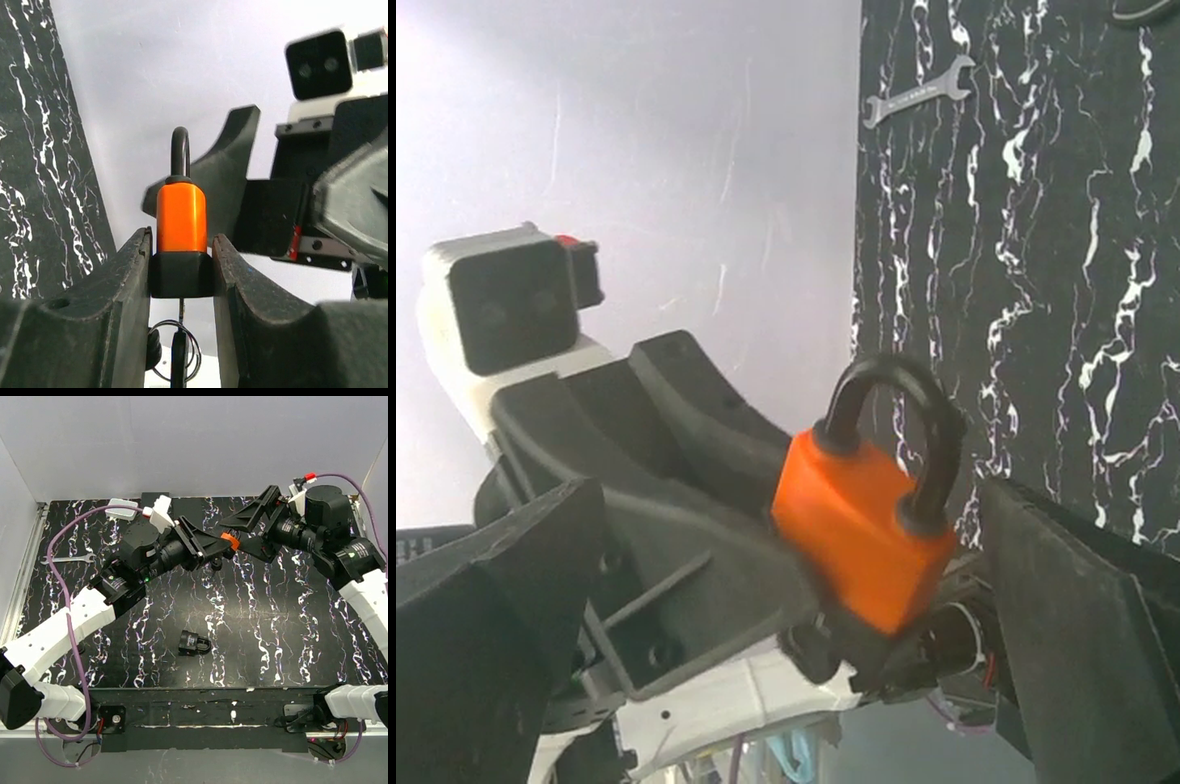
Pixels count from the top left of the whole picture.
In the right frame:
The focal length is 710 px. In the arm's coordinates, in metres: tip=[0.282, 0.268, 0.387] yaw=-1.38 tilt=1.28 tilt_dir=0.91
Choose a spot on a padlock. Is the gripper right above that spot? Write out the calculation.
Padlock: pixel (860, 520)
Where the gripper would land: (811, 478)
Offset right in the picture ≈ 0.013 m
Offset up in the picture ≈ -0.008 m
Picture right, in the arm's axes = (cos(yaw), sin(yaw)) = (cos(-1.38), sin(-1.38)) = (0.190, -0.982)
Picture up, in the arm's axes = (-sin(yaw), cos(yaw)) = (0.982, 0.190)
Move = offset right * picture right + offset up * picture up = 0.013 * (0.190, -0.982) + (-0.008) * (0.982, 0.190) = (-0.005, -0.014) m
Target = tip + move = (0.282, 0.268) + (-0.005, -0.014) = (0.277, 0.254) m
Distance to move = sqrt((-0.005)^2 + (-0.014)^2) = 0.015 m
Lined up (within 0.02 m)? 0.015 < 0.02, so yes
